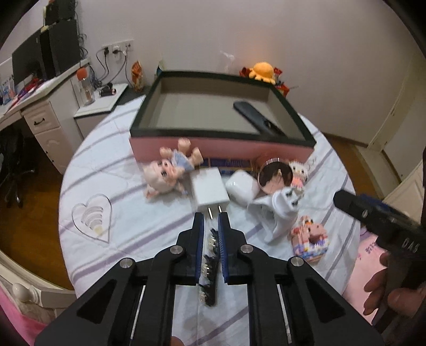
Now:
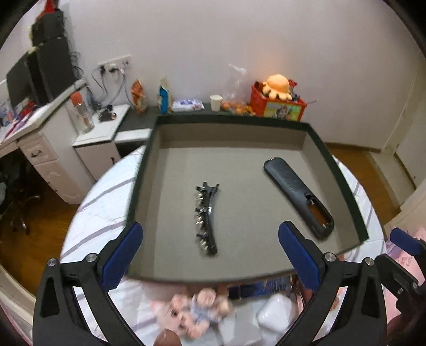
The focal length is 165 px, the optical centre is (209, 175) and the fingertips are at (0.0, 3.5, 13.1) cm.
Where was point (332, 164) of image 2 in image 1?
[289, 108]
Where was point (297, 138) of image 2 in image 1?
[263, 93]
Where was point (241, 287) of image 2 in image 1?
[210, 159]
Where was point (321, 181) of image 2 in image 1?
[279, 119]
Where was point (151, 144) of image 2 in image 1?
[154, 90]
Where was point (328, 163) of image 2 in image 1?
[286, 108]
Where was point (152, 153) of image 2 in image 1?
[154, 96]
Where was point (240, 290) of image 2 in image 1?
[210, 161]
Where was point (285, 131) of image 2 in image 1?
[252, 87]
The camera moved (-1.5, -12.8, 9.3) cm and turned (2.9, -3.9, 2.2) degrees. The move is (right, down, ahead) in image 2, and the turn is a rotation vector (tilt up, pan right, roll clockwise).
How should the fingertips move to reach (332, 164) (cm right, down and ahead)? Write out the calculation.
Same point in image 1: (289, 108)
Lens distortion: too large to triangulate
Depth ≈ 20.7 cm
Right of the camera ≈ 19.6 cm
Down from the camera ≈ -1.8 cm
From the fingertips = (right, down, depth) − fingertips = (19.6, -1.8, 20.7) − (0.0, 3.5, 13.1) = (19.6, -5.3, 7.6) cm
Would closing now pinch that exact spot? no
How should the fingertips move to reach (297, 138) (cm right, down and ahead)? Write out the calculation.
Same point in image 1: (263, 93)
Lens distortion: too large to triangulate
Depth ≈ 28.4 cm
Right of the camera ≈ 17.4 cm
Down from the camera ≈ -7.2 cm
From the fingertips = (right, down, depth) − fingertips = (17.4, -7.2, 28.4) − (0.0, 3.5, 13.1) = (17.4, -10.7, 15.3) cm
Would closing now pinch that exact spot? no
